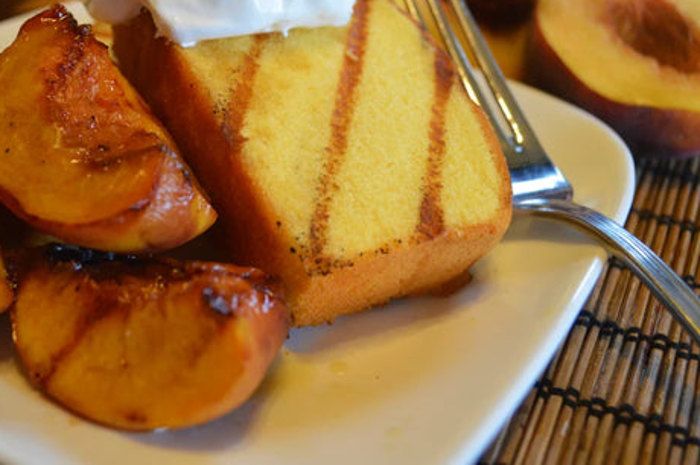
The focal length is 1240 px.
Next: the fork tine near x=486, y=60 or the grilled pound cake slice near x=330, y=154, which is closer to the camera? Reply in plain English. The grilled pound cake slice is closer to the camera.
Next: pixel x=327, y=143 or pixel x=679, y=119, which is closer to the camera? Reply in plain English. Pixel x=327, y=143 is closer to the camera.
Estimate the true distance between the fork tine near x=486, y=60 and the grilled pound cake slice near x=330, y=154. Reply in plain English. ~0.081 m
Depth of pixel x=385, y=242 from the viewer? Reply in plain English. Roughly 0.240 m from the viewpoint.
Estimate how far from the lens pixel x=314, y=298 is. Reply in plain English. About 0.238 m.
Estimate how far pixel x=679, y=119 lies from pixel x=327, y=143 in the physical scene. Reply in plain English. Best guess: 0.109 m.
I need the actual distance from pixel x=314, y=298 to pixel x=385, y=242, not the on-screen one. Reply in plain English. Somewhere around 0.018 m.
